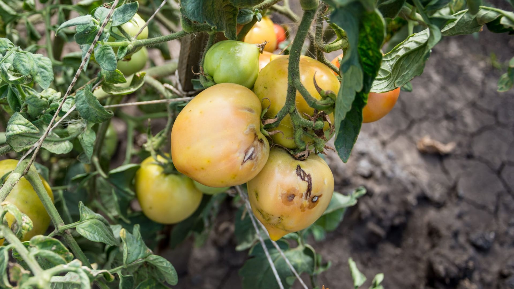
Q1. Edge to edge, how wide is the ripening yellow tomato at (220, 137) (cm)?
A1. 7.5 cm

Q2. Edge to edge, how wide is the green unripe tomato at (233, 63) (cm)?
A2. 4.4 cm

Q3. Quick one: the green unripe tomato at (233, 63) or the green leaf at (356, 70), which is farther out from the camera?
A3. the green unripe tomato

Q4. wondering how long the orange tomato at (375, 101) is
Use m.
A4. 0.070 m

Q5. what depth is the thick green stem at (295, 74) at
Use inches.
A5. 13.6 in

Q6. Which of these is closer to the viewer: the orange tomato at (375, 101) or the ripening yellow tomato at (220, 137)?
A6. the ripening yellow tomato

